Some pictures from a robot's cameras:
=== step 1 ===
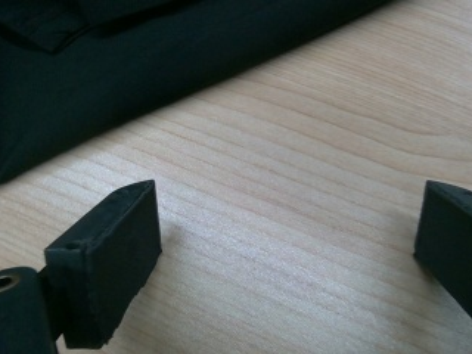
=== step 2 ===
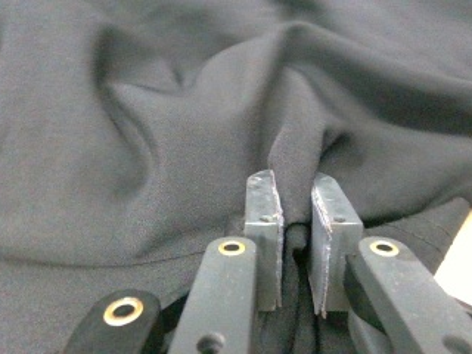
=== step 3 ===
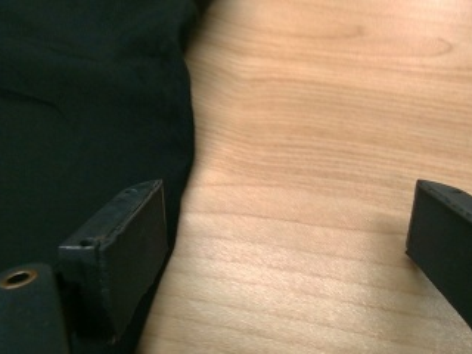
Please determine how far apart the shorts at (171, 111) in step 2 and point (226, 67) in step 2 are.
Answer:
3.9 centimetres
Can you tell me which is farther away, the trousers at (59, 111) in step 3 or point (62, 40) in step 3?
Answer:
Point (62, 40) in step 3
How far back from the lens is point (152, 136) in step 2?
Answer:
14.6 centimetres
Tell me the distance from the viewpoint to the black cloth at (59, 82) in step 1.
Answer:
14.5 centimetres
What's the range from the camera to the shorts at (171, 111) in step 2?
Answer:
15.3 centimetres
